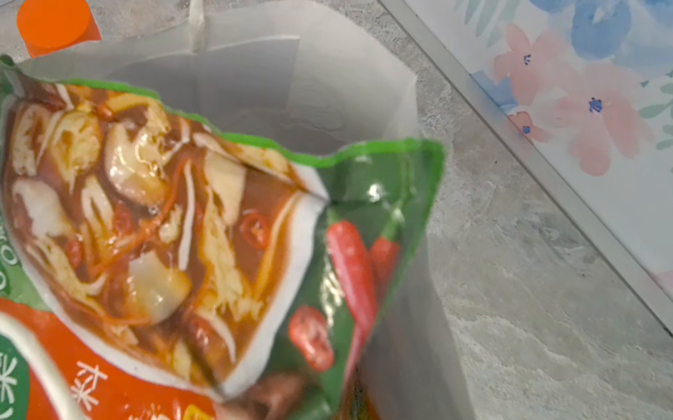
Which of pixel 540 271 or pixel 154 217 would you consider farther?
pixel 540 271

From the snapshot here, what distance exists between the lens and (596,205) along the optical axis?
48.6 cm

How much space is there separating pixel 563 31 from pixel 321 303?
1.377 ft

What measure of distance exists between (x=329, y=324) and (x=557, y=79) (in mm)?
433

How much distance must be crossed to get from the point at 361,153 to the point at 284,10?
0.299 ft

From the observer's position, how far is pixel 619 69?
411 mm

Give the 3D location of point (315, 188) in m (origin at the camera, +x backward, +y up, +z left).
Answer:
(-0.085, 0.004, 0.005)

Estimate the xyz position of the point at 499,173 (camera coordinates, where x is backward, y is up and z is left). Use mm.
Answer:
(-465, 31, -142)

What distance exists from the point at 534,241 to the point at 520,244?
1.4cm

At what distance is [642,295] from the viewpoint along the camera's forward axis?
1.546 ft

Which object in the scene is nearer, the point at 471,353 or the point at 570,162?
the point at 471,353

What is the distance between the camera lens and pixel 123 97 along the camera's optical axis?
0.101 metres

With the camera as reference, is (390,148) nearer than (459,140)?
Yes

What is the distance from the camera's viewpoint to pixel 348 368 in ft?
0.273

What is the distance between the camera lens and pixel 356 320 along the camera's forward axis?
0.082 m

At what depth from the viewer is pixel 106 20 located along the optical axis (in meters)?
0.433

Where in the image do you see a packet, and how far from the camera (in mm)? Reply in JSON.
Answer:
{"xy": [163, 248], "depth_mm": 95}

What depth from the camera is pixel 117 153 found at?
0.329 ft
